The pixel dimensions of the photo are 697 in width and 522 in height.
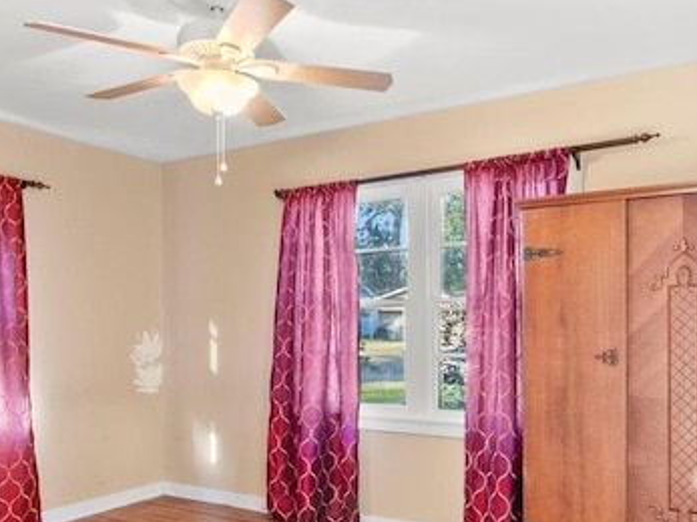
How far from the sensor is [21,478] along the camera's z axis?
3.85 meters

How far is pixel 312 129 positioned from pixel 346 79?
1898mm

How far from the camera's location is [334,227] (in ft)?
13.2

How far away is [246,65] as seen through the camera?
239 centimetres

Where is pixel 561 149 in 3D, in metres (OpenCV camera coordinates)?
(1.12, -0.58, 3.30)

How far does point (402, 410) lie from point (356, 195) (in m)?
1.38

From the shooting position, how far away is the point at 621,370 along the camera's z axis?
2652mm

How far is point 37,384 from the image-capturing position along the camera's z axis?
4.13 m

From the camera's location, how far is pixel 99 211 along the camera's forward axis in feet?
15.3

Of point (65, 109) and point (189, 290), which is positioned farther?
point (189, 290)

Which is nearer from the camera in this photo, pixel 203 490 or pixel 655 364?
pixel 655 364

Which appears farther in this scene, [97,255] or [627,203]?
[97,255]

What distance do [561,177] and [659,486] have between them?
1.60m

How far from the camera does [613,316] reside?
270 centimetres

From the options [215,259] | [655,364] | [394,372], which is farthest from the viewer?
[215,259]

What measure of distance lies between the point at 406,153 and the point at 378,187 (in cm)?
28

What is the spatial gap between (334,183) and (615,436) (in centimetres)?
230

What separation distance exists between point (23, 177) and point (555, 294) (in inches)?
132

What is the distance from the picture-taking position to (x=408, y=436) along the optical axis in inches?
148

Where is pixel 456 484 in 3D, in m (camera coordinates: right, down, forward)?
(0.64, 1.32, 3.54)

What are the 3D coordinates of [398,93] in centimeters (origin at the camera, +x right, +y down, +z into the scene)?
(29, -93, 363)

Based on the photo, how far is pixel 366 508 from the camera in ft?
12.6

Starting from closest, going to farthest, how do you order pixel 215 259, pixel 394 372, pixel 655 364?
pixel 655 364 < pixel 394 372 < pixel 215 259
